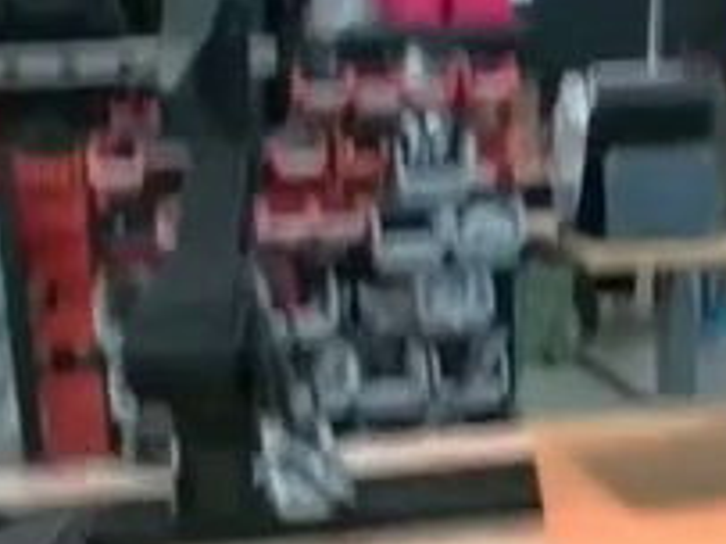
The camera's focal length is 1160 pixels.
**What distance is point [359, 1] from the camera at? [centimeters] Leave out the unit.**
231

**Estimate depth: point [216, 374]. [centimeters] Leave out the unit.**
66

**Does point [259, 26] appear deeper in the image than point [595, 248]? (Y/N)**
N

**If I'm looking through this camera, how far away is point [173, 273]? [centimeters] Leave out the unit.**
68

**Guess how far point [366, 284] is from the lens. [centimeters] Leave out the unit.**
230

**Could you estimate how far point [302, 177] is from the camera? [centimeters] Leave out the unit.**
229

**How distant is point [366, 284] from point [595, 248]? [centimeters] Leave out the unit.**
46

